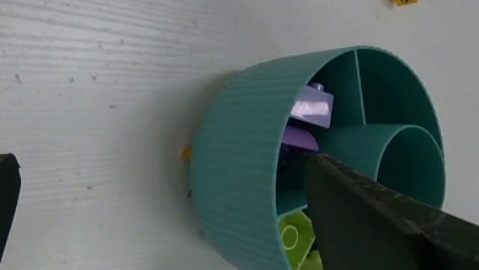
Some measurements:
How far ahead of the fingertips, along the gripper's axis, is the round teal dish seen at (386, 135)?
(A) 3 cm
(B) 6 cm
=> B
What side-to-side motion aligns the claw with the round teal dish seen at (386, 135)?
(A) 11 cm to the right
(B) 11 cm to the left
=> A
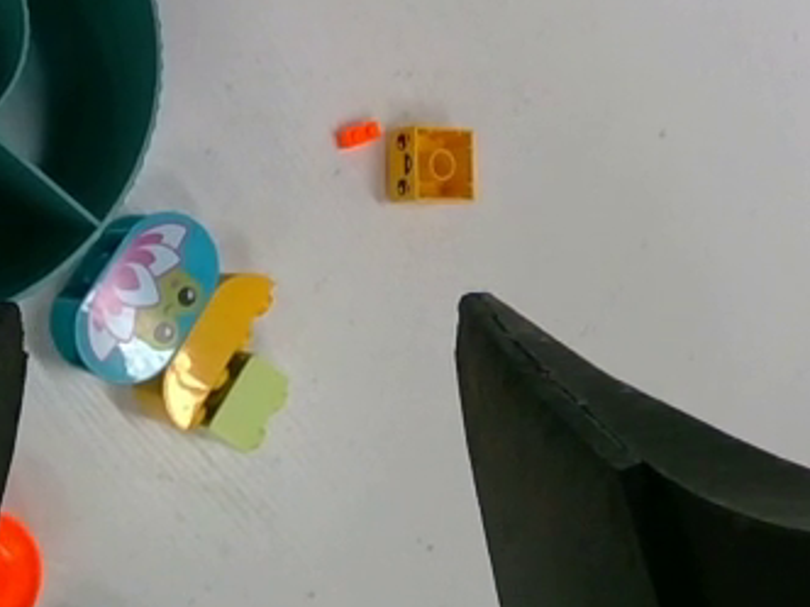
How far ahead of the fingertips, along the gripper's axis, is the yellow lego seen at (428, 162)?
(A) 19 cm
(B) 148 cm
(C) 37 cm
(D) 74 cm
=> A
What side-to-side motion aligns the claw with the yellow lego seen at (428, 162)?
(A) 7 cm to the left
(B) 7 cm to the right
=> B
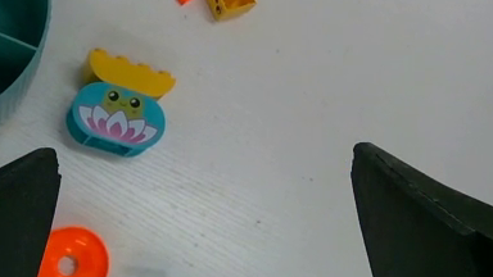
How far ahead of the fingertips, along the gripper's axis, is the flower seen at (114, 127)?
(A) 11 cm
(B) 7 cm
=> A
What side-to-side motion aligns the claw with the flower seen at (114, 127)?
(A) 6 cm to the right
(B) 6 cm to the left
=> B
